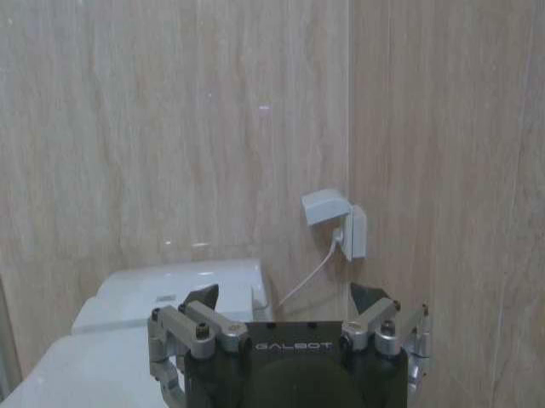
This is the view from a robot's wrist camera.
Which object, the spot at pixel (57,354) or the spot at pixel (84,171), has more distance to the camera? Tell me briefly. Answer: The spot at pixel (84,171) is the farther one.
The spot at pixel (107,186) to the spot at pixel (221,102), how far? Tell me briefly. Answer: approx 0.363 meters
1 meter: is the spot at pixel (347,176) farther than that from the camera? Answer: No.
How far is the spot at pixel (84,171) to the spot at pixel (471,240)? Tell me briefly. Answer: Approximately 0.875 meters.
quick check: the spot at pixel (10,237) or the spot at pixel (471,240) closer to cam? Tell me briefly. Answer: The nearer one is the spot at pixel (471,240).
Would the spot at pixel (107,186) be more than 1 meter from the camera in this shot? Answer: No.
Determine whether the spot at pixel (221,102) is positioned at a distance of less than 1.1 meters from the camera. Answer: Yes.
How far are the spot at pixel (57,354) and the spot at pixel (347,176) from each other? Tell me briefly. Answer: approx 0.712 meters
